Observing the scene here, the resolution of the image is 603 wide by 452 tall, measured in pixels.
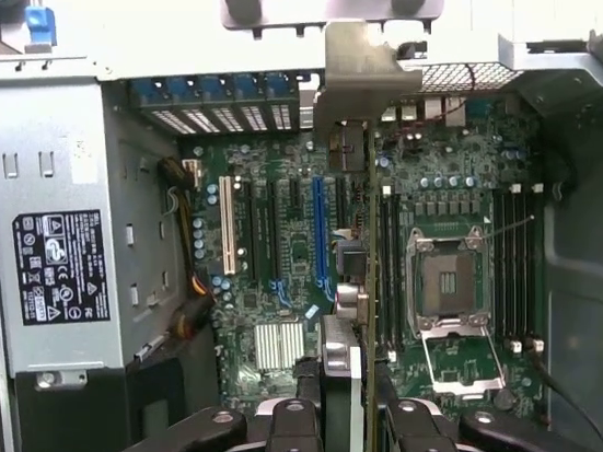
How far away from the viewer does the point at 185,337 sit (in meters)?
0.321

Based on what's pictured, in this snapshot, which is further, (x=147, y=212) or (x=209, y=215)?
(x=209, y=215)

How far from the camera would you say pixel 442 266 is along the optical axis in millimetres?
390

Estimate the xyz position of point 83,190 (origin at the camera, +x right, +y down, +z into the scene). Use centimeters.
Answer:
(-12.4, -2.0, 24.9)

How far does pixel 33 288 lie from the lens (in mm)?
249

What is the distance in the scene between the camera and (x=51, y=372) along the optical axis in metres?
0.252

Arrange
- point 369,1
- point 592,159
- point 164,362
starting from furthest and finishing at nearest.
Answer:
point 369,1 → point 592,159 → point 164,362

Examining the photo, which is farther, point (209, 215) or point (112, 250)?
point (209, 215)

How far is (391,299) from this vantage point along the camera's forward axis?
1.287ft

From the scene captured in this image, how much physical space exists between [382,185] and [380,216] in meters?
0.028

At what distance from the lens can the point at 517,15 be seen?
1.335ft

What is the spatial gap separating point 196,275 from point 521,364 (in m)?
0.312

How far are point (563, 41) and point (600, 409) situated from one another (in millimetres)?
273

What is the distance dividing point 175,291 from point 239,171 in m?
0.119

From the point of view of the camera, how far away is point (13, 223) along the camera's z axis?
0.249m

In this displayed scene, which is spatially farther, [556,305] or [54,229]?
[556,305]

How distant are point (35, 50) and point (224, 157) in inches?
6.57

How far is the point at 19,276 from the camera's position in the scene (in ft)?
0.817

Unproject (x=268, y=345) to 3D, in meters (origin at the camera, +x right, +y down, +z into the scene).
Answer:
(-0.030, 0.109, 0.390)

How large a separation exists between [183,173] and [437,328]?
256 millimetres

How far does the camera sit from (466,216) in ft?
1.283

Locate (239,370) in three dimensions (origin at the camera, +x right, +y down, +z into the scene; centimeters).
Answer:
(-5.8, 13.4, 39.5)

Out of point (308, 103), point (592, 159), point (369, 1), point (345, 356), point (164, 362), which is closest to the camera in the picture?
point (345, 356)
